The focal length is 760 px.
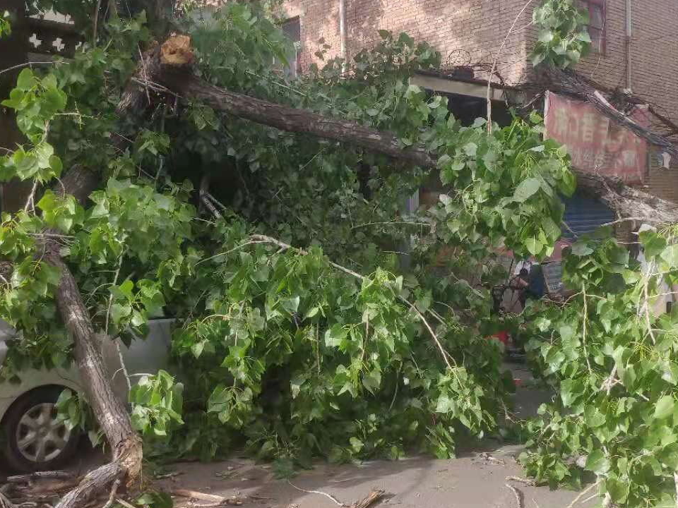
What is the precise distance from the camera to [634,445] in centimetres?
402

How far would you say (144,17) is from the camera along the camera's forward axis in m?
6.40

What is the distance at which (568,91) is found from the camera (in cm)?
1313

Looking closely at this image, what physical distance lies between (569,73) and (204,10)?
17.3ft

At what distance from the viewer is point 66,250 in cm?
490

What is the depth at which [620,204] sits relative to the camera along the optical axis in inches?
213

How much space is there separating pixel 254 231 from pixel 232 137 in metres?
1.38

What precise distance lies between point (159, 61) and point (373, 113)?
2.00 m

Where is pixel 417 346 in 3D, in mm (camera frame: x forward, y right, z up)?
(5969, 606, -727)

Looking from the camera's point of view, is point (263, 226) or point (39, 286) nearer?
point (39, 286)

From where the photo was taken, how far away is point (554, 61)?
6.18m

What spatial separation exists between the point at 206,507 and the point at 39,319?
1640 millimetres

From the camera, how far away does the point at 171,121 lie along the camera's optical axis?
7.20 metres

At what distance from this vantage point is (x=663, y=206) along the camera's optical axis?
208 inches

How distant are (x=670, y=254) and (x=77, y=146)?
437 centimetres

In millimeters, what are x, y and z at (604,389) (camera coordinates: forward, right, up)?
(3984, 1362, -696)

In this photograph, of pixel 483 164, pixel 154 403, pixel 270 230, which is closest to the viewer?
pixel 154 403

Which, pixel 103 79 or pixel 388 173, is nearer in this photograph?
pixel 103 79

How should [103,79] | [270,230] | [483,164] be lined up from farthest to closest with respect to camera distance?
[270,230] > [103,79] > [483,164]

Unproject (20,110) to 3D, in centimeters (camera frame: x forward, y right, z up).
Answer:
(447, -192, 87)

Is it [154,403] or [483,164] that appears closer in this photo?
[154,403]

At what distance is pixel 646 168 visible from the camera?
16316 millimetres

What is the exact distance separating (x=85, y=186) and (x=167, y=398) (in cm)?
274
